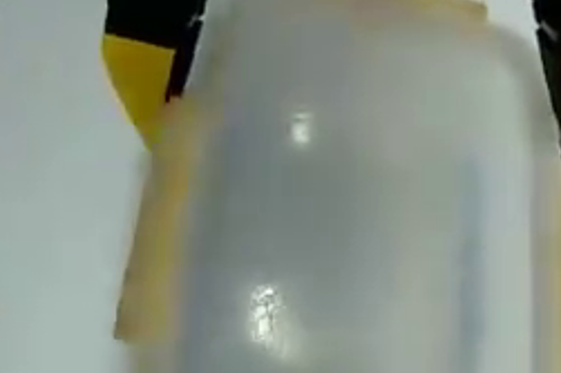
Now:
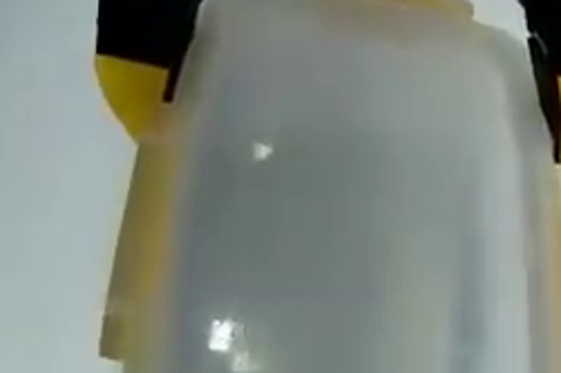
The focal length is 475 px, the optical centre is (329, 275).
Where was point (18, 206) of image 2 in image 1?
out of view
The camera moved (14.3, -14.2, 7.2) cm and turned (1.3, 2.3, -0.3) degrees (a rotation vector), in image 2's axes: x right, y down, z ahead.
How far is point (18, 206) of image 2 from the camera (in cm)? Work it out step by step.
Match in image 1: out of view, so can't triangulate
Depth by eye: about 15.9 cm
